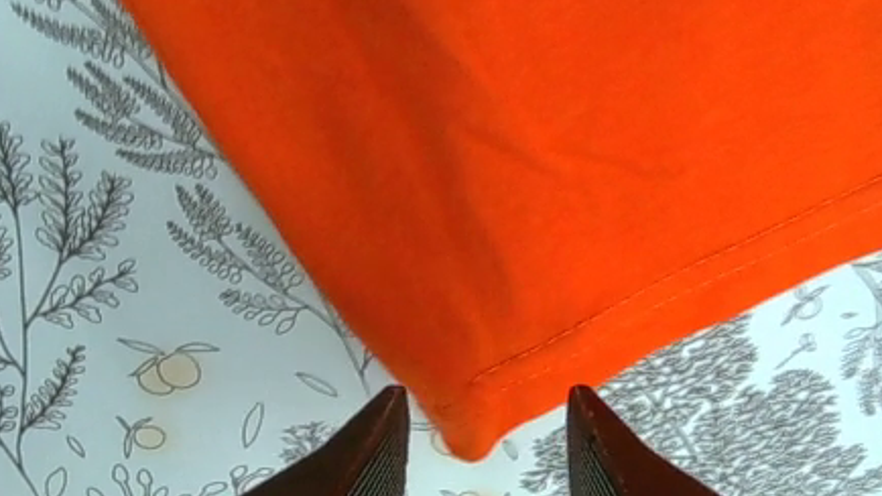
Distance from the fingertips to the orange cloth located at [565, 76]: 0.063m.
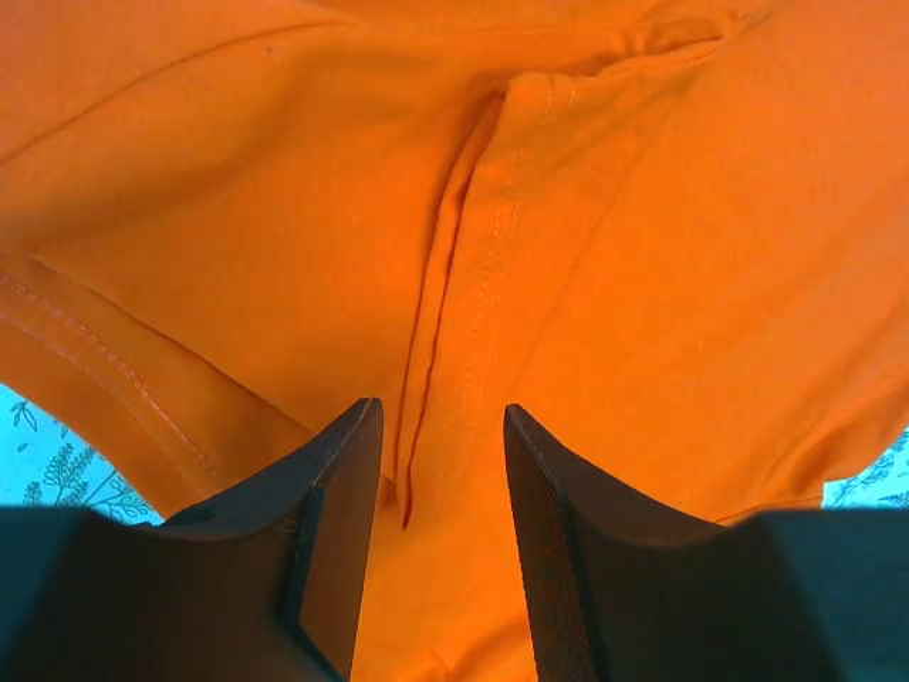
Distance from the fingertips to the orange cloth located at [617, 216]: 0.100m.
